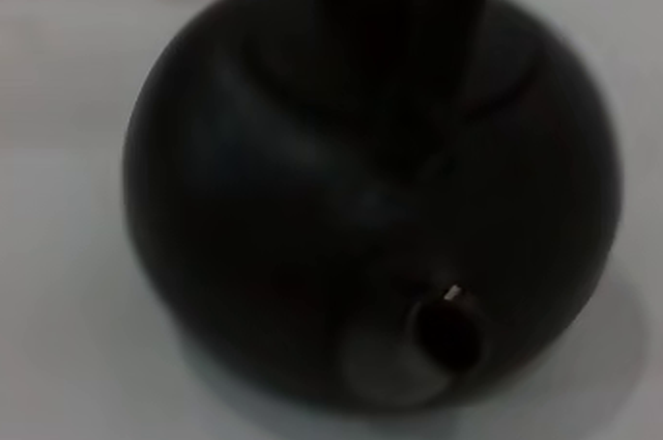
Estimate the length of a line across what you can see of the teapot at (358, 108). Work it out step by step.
Physical span ≈ 11.1 cm
Opposite edges: (125, 175), (569, 48)
Span in pixels = √((569 − 125)² + (175 − 48)²) = 462 px
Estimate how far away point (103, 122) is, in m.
0.386
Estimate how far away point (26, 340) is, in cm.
31.2
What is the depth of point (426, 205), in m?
0.243
